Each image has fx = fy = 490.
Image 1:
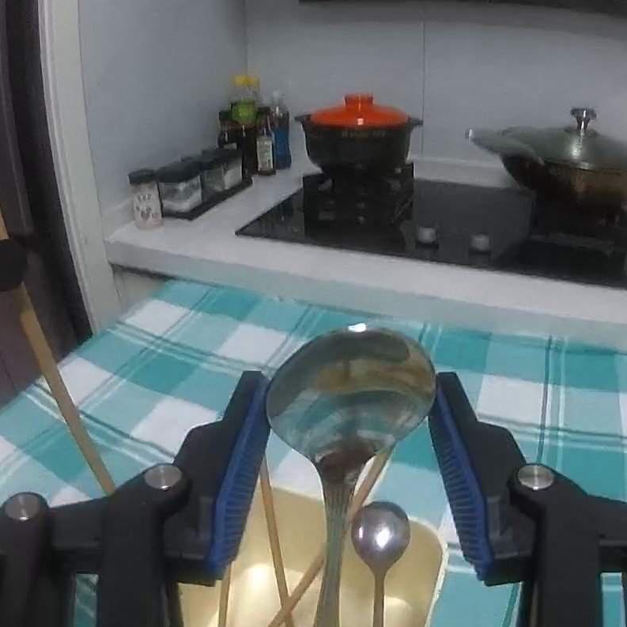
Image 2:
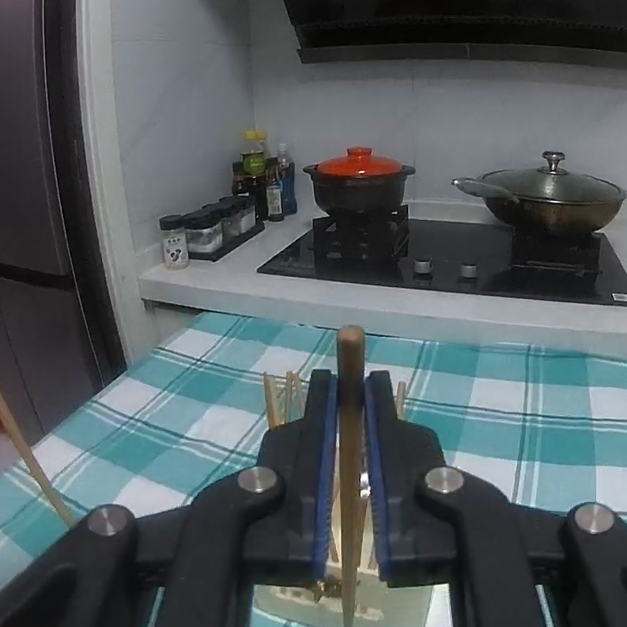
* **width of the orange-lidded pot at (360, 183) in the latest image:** 20.6 centimetres
